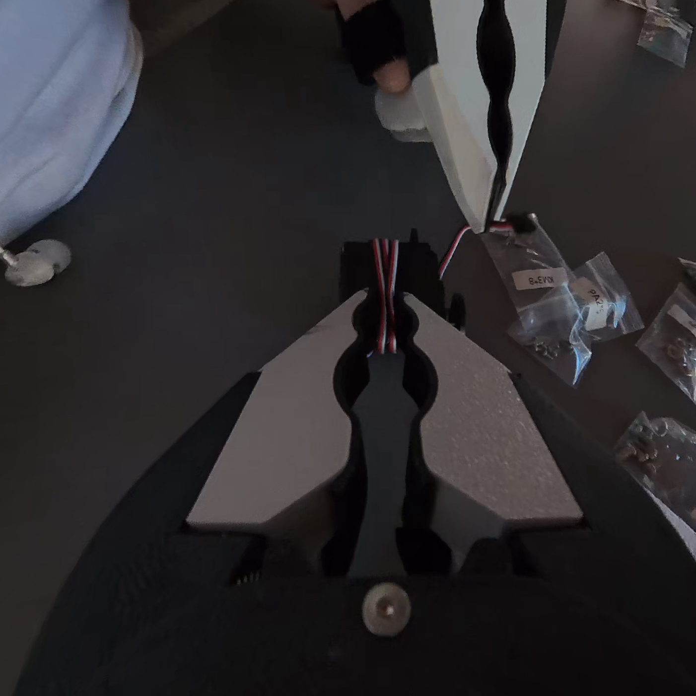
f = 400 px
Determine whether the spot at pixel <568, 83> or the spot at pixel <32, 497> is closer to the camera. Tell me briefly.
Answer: That would be the spot at pixel <32, 497>.
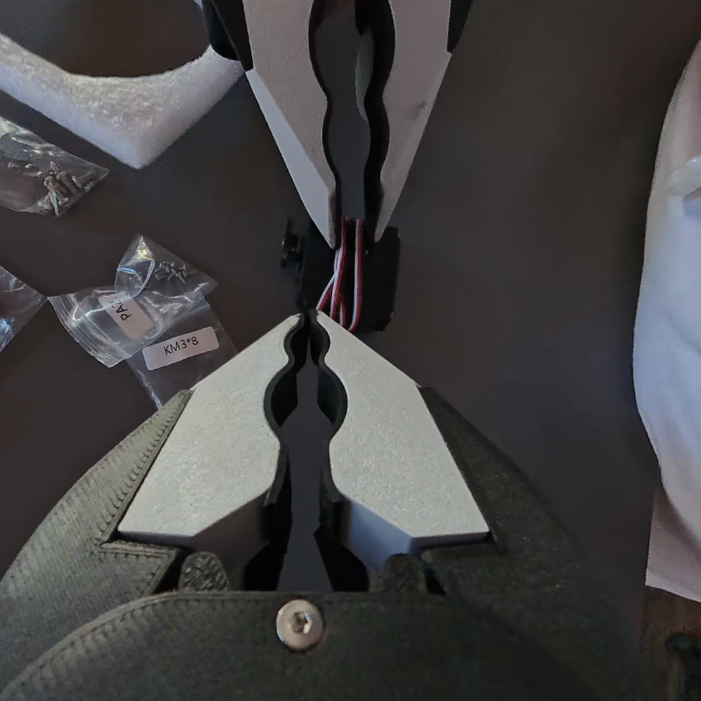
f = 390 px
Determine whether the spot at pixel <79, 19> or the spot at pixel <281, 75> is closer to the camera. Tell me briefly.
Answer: That would be the spot at pixel <281, 75>.
